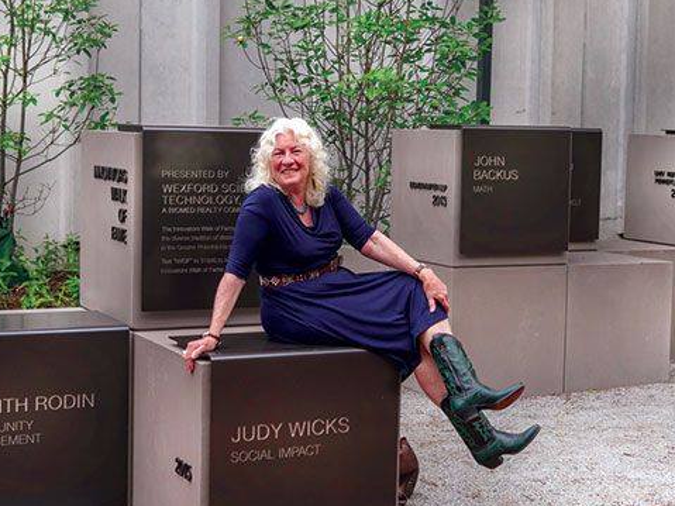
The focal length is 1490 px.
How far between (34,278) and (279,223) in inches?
191

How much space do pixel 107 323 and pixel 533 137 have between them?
3.44 metres

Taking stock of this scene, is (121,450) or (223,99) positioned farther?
(223,99)

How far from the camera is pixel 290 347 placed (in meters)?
5.64

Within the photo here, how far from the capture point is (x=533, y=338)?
29.2ft

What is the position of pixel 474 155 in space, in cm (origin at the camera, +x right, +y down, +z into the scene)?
(79, -56, 856)

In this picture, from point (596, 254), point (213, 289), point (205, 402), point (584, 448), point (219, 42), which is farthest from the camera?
point (219, 42)

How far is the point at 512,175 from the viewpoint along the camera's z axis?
8653 millimetres

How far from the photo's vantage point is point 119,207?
20.9 feet

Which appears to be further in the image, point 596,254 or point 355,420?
point 596,254

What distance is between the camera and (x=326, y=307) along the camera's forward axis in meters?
5.86

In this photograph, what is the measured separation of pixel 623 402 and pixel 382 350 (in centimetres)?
341

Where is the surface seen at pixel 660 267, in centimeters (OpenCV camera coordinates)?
(203, 9, 930)

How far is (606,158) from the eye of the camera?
13.4 metres

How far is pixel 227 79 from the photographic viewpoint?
11646 mm

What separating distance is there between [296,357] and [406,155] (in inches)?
147

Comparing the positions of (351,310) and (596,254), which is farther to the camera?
(596,254)

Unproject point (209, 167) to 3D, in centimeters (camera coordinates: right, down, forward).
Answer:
(-54, -36, 627)

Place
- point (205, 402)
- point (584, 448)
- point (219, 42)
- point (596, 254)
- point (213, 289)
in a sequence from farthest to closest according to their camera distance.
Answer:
point (219, 42) → point (596, 254) → point (584, 448) → point (213, 289) → point (205, 402)

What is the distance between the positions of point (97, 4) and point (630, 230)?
425cm

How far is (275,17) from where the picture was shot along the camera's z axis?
11.4m

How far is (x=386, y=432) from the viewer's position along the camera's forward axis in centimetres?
565

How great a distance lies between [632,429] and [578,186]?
8.15 feet
